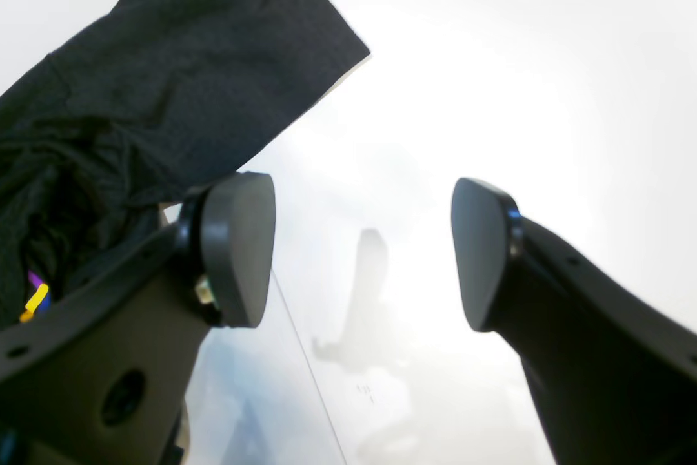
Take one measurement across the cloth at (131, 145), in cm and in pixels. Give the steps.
Actual size ≈ 14.2 cm
Opposite edges: (58, 49), (174, 201)
Size in pixels = sqrt((174 - 58)^2 + (201 - 49)^2) = 191 px
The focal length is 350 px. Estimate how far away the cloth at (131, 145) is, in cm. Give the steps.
Depth = focal length * actual size / size in pixels = 350 * 14.2 / 191 = 26.0 cm
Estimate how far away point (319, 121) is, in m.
0.262
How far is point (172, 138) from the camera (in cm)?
26.9
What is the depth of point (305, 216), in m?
0.264
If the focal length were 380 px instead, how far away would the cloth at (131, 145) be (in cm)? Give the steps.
Depth = focal length * actual size / size in pixels = 380 * 14.2 / 191 = 28.3 cm
